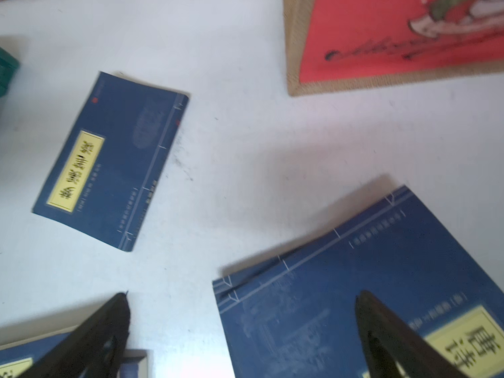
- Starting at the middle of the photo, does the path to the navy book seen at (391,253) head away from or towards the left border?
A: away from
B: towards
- A
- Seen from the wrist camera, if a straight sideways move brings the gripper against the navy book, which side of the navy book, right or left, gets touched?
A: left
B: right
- A
